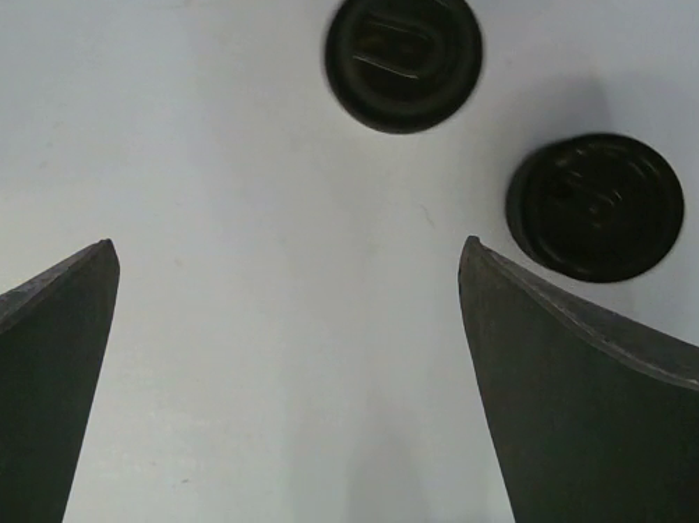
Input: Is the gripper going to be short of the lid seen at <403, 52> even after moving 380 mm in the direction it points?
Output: no
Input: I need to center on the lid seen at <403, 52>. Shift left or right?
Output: right
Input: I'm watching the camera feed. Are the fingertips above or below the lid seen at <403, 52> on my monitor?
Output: below
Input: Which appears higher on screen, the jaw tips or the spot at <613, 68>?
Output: the spot at <613, 68>
